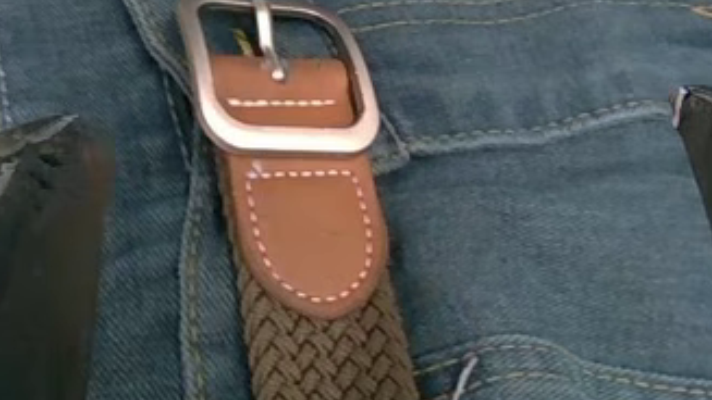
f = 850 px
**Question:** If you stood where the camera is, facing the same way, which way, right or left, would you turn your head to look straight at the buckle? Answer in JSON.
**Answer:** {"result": "left"}

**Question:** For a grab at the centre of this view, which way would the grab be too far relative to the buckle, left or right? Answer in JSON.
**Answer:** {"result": "right"}

